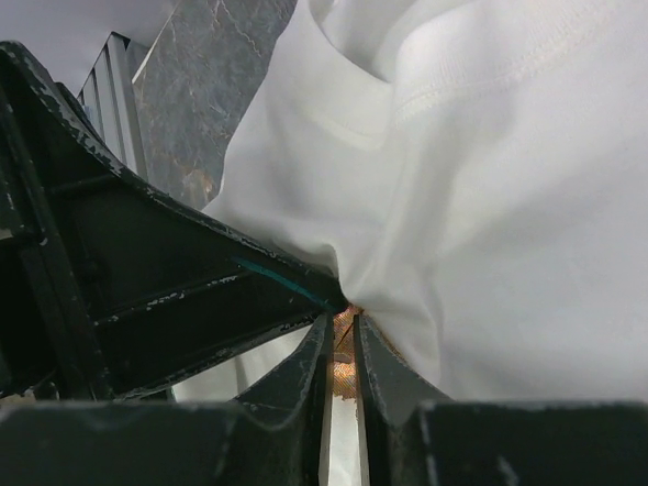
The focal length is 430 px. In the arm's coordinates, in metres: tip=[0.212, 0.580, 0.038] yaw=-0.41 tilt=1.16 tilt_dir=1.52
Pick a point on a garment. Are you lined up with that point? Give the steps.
Garment: pixel (487, 162)
Going straight down, the gripper lands at: (369, 325)
Error right in the image ≈ 0.048 m
Error up in the image ≈ 0.052 m
Image right, in the arm's axes = (cos(yaw), sin(yaw)) = (cos(-0.41), sin(-0.41)) = (0.917, -0.399)
Image up, in the arm's axes = (-sin(yaw), cos(yaw)) = (0.399, 0.917)
Move = error right · image right + error up · image up = 0.048 · (0.917, -0.399) + 0.052 · (0.399, 0.917) = (0.065, 0.029) m
New position = tip + move = (0.212, 0.580) + (0.065, 0.029) = (0.277, 0.609) m
Distance to move = √(0.065² + 0.029²) = 0.071 m
Lined up (within 0.02 m)? 0.071 ≥ 0.02, so no
